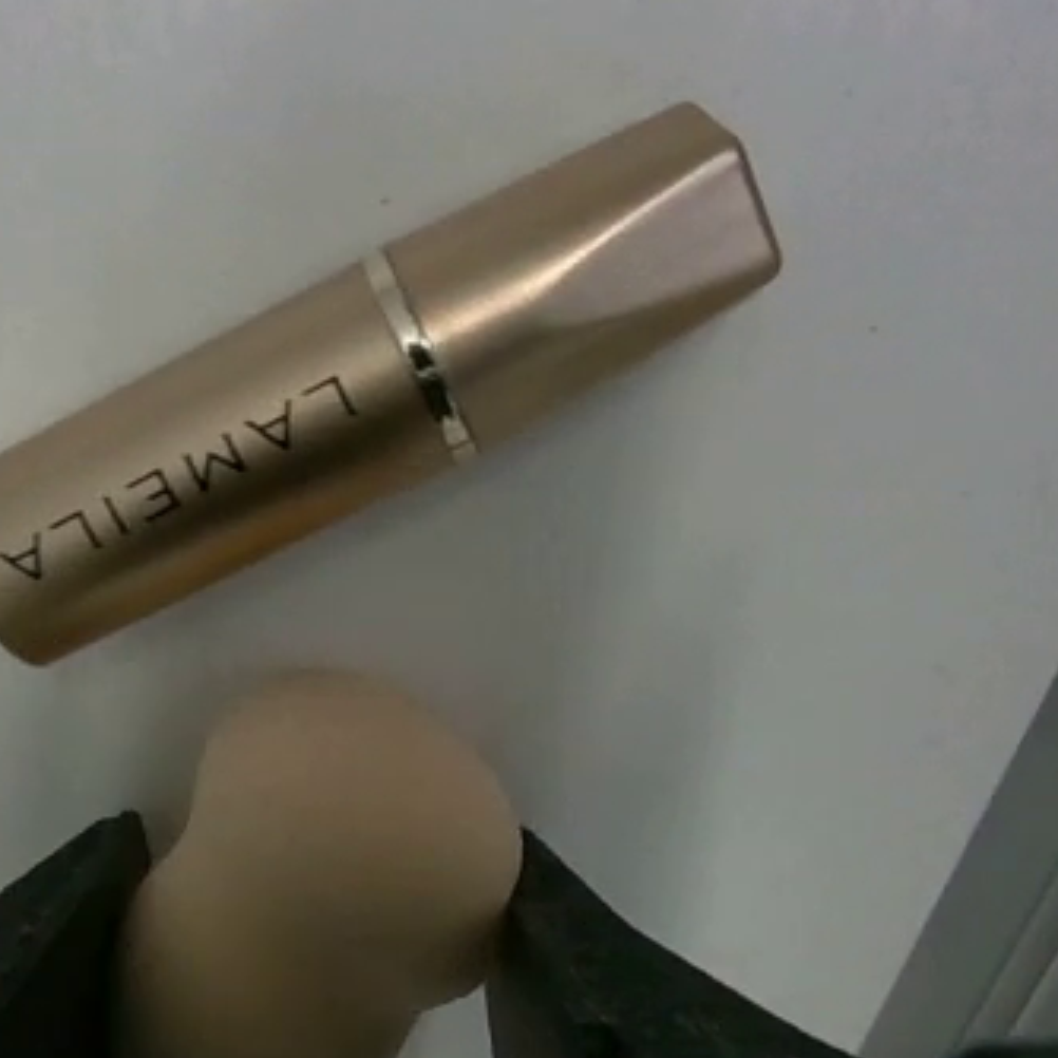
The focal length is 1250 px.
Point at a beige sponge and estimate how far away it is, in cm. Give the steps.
Pixel: (293, 1012)
Edge pixels: (152, 862), (451, 1000)
Span in pixels = sqrt((451 - 152)^2 + (1000 - 862)^2) = 329 px
Real span: about 3.4 cm
Depth = focal length * real span / span in pixels = 1250 * 3.4 / 329 = 12.9 cm
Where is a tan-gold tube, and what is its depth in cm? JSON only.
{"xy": [362, 378], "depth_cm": 11.1}
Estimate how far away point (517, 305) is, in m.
0.109
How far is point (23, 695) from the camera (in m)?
0.141
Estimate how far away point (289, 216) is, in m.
0.120
